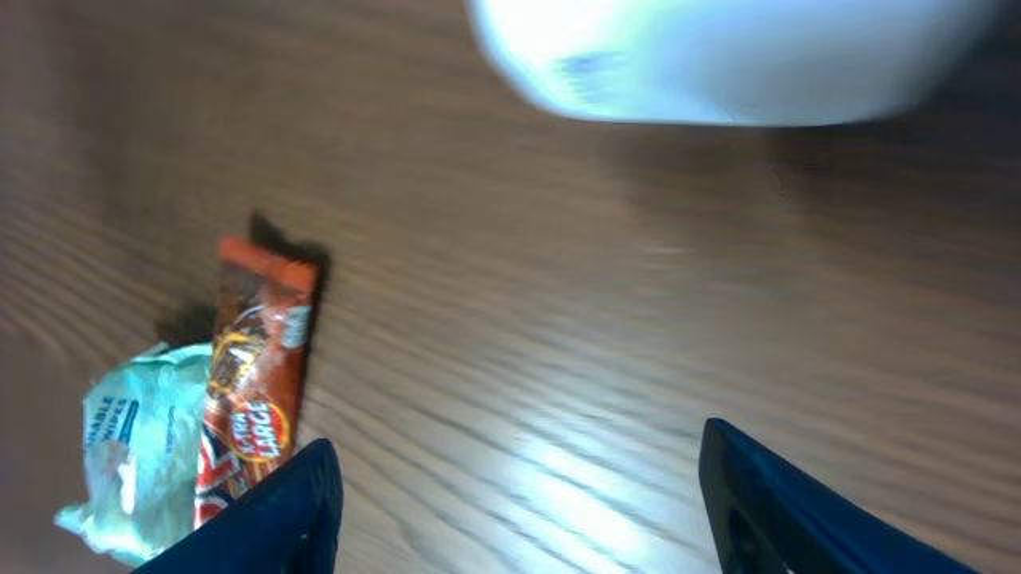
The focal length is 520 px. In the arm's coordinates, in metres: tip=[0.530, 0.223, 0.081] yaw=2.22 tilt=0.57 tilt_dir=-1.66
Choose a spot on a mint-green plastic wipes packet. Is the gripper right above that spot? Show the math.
Mint-green plastic wipes packet: pixel (147, 399)
Where the gripper would land: (614, 378)
Gap right in the image ≈ -0.199 m
Gap up in the image ≈ -0.024 m
Image right, in the arm's axes = (cos(yaw), sin(yaw)) = (cos(2.22), sin(2.22)) = (-0.605, 0.797)
Image up, in the arm's axes = (-sin(yaw), cos(yaw)) = (-0.797, -0.605)
Move = gap right × image right + gap up × image up = -0.199 × (-0.605, 0.797) + (-0.024) × (-0.797, -0.605) = (0.140, -0.144) m
New position = tip + move = (0.530, 0.223) + (0.140, -0.144) = (0.670, 0.079) m
Length of the move = √(0.140² + (-0.144)²) = 0.201 m
Lined up (within 0.02 m)? 0.201 ≥ 0.02, so no
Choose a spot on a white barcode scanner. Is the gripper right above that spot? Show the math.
White barcode scanner: pixel (745, 62)
Where the gripper would land: (614, 378)
Gap right in the image ≈ 0.037 m
Gap up in the image ≈ 0.081 m
Image right, in the arm's axes = (cos(yaw), sin(yaw)) = (cos(2.22), sin(2.22)) = (-0.605, 0.797)
Image up, in the arm's axes = (-sin(yaw), cos(yaw)) = (-0.797, -0.605)
Move = gap right × image right + gap up × image up = 0.037 × (-0.605, 0.797) + 0.081 × (-0.797, -0.605) = (-0.087, -0.020) m
New position = tip + move = (0.530, 0.223) + (-0.087, -0.020) = (0.443, 0.203) m
Length of the move = √((-0.087)² + (-0.020)²) = 0.089 m
Lined up (within 0.02 m)? 0.089 ≥ 0.02, so no
